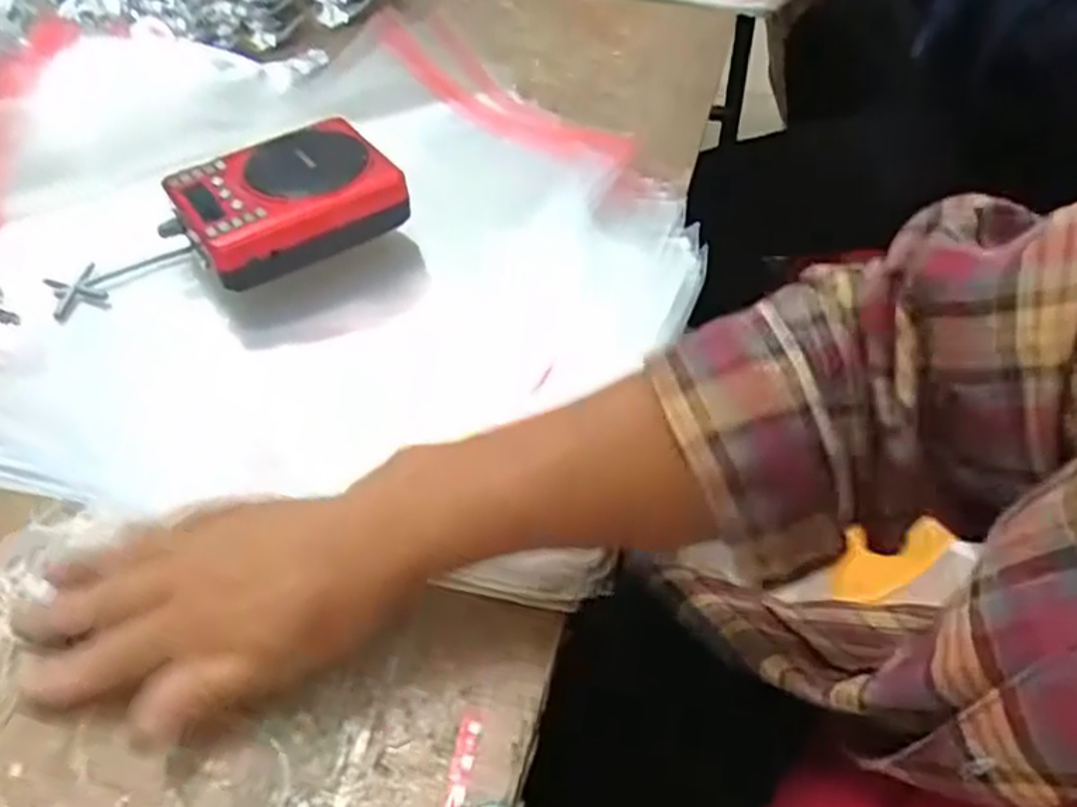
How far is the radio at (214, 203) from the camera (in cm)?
49.2
